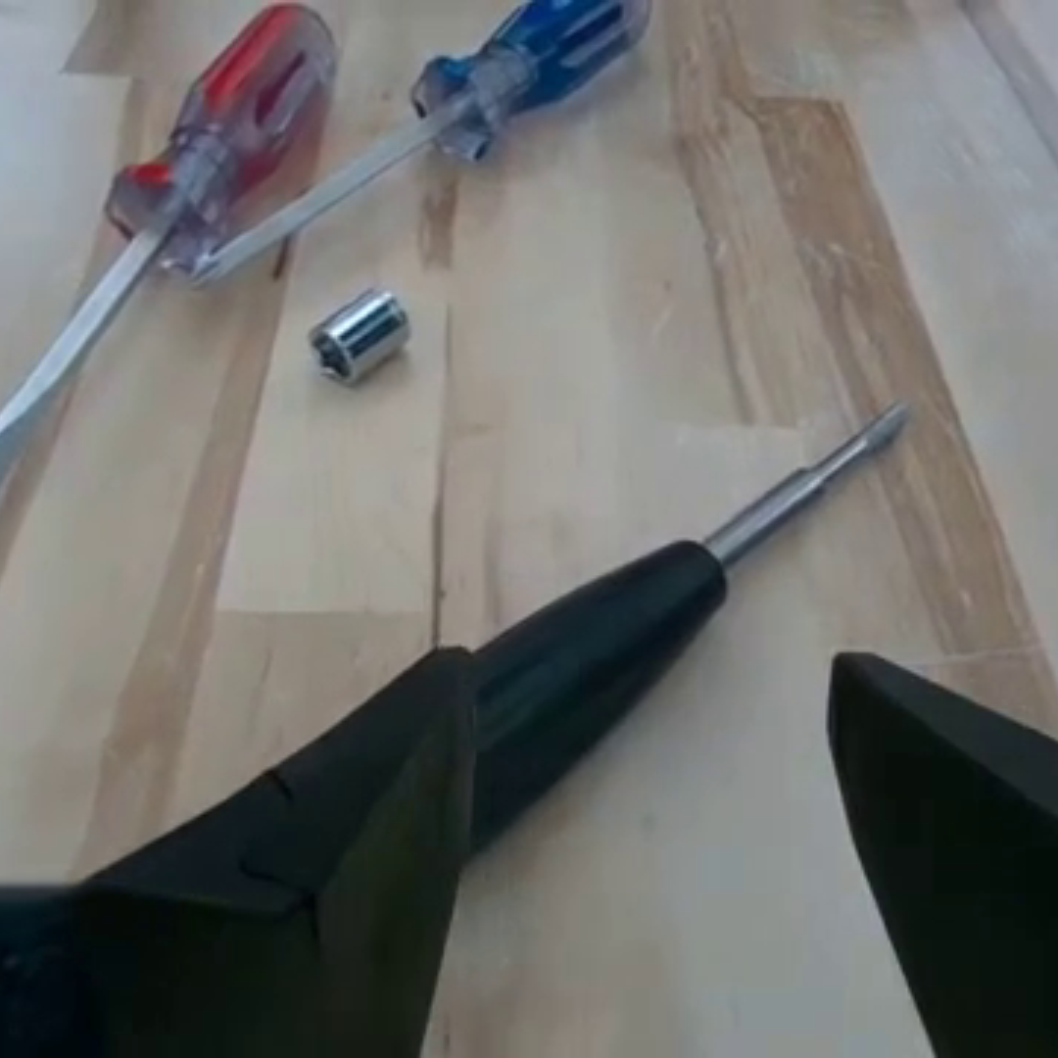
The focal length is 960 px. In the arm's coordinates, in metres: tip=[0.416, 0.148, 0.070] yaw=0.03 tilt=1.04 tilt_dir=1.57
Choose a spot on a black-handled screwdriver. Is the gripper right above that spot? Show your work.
Black-handled screwdriver: at (571, 665)
Spot straight below the gripper: (602, 906)
Gap right in the image ≈ -0.007 m
Gap up in the image ≈ 0.034 m
Image right, in the arm's axes = (cos(yaw), sin(yaw)) = (cos(0.03), sin(0.03)) = (1.000, 0.030)
Image up, in the arm's axes = (-sin(yaw), cos(yaw)) = (-0.030, 1.000)
Move = gap right * image right + gap up * image up = -0.007 * (1.000, 0.030) + 0.034 * (-0.030, 1.000) = (-0.008, 0.034) m
Target = tip + move = (0.416, 0.148) + (-0.008, 0.034) = (0.408, 0.182) m
Length of the move = sqrt((-0.008)^2 + 0.034^2) = 0.035 m
Lined up (within 0.02 m)? 0.035 >= 0.02, so no
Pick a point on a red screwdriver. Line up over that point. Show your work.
Red screwdriver: at (265, 86)
Spot straight below the gripper: (602, 906)
Gap right in the image ≈ -0.097 m
Gap up in the image ≈ 0.215 m
Image right, in the arm's axes = (cos(yaw), sin(yaw)) = (cos(0.03), sin(0.03)) = (1.000, 0.030)
Image up, in the arm's axes = (-sin(yaw), cos(yaw)) = (-0.030, 1.000)
Move = gap right * image right + gap up * image up = -0.097 * (1.000, 0.030) + 0.215 * (-0.030, 1.000) = (-0.103, 0.212) m
Target = tip + move = (0.416, 0.148) + (-0.103, 0.212) = (0.313, 0.360) m
Length of the move = sqrt((-0.103)^2 + 0.212^2) = 0.236 m
Lined up to begin with (within 0.02 m)? 0.236 >= 0.02, so no
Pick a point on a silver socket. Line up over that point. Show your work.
Silver socket: at (357, 339)
Spot straight below the gripper: (602, 906)
Gap right in the image ≈ -0.059 m
Gap up in the image ≈ 0.128 m
Image right, in the arm's axes = (cos(yaw), sin(yaw)) = (cos(0.03), sin(0.03)) = (1.000, 0.030)
Image up, in the arm's axes = (-sin(yaw), cos(yaw)) = (-0.030, 1.000)
Move = gap right * image right + gap up * image up = -0.059 * (1.000, 0.030) + 0.128 * (-0.030, 1.000) = (-0.063, 0.126) m
Target = tip + move = (0.416, 0.148) + (-0.063, 0.126) = (0.353, 0.274) m
Length of the move = sqrt((-0.063)^2 + 0.126^2) = 0.141 m
Lined up to begin with (within 0.02 m)? 0.141 >= 0.02, so no
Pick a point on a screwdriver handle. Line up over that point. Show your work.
Screwdriver handle: at (492, 86)
Spot straight below the gripper: (602, 906)
Gap right in the image ≈ -0.032 m
Gap up in the image ≈ 0.230 m
Image right, in the arm's axes = (cos(yaw), sin(yaw)) = (cos(0.03), sin(0.03)) = (1.000, 0.030)
Image up, in the arm's axes = (-sin(yaw), cos(yaw)) = (-0.030, 1.000)
Move = gap right * image right + gap up * image up = -0.032 * (1.000, 0.030) + 0.230 * (-0.030, 1.000) = (-0.039, 0.229) m
Target = tip + move = (0.416, 0.148) + (-0.039, 0.229) = (0.377, 0.377) m
Length of the move = sqrt((-0.039)^2 + 0.229^2) = 0.232 m
Lined up to begin with (within 0.02 m)? 0.232 >= 0.02, so no
